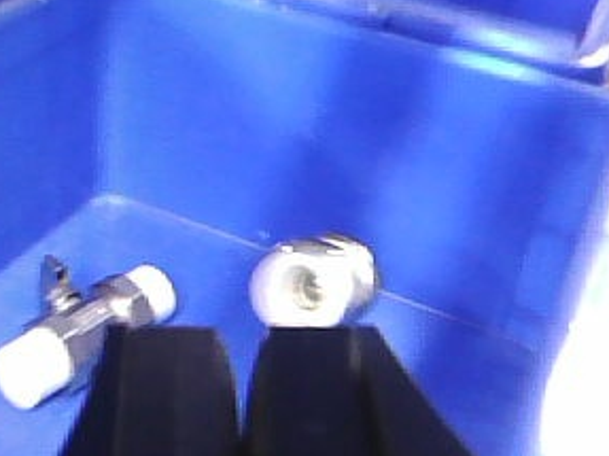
Please report the distance between the lens and the spot at pixel (124,418). Answer in centimetres.
Its depth is about 9.7 cm.
How far is the valve located at (83,334) from me, looking through this camera (centimetres)?
Estimated at 52.2 cm.
Compute the depth of the spot at pixel (399,336) in camera coordinates. Answer in centimetres.
The camera is 59.4 cm from the spot at pixel (399,336).
